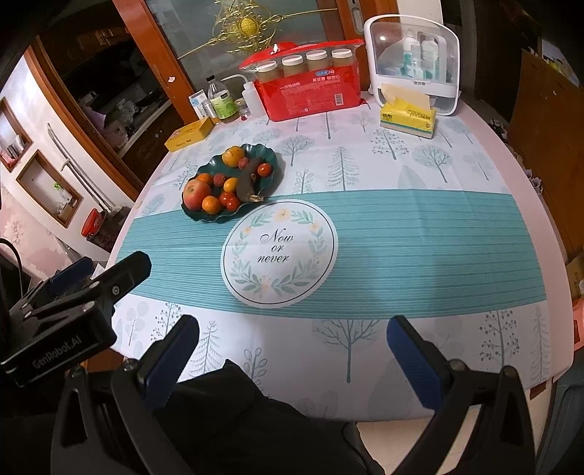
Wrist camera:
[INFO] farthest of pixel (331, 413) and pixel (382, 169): Pixel (382, 169)
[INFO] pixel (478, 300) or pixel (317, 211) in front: Pixel (478, 300)
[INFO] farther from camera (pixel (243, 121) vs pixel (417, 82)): Pixel (243, 121)
